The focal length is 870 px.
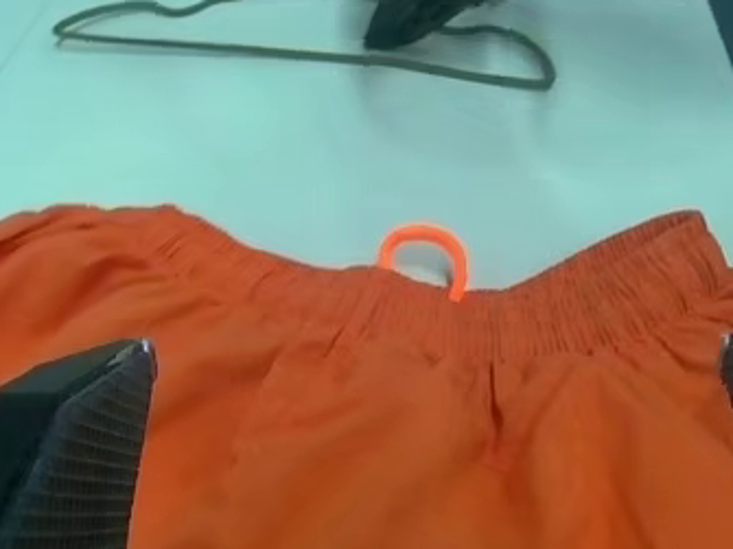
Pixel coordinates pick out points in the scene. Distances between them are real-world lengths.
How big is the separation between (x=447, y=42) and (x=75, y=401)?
1.271 ft

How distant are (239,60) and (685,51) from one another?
0.222m

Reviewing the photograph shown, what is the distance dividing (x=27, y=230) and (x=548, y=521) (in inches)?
7.99

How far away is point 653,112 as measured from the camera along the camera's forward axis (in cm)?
38.6

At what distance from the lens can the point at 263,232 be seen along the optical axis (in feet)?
1.131

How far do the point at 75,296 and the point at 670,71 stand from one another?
288mm

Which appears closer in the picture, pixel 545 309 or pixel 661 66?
pixel 545 309

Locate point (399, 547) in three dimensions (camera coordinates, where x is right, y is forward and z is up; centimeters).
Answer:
(0.9, 22.2, -7.1)

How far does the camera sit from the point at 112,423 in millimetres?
90

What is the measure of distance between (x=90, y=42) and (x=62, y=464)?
1.449 feet

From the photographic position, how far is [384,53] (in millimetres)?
436

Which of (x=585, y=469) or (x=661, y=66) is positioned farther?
(x=661, y=66)

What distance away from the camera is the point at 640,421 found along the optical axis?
23.2 cm

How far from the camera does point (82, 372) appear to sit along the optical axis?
3.38 inches

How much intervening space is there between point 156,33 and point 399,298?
0.864ft

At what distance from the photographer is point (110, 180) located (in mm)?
382

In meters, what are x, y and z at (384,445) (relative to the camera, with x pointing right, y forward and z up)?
(0.005, 0.243, -0.048)

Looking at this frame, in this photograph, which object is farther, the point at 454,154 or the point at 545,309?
the point at 454,154

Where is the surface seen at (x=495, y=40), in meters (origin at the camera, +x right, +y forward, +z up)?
(0.065, 0.435, 0.118)

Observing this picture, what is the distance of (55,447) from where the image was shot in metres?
0.074

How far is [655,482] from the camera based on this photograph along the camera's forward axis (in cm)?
22.0
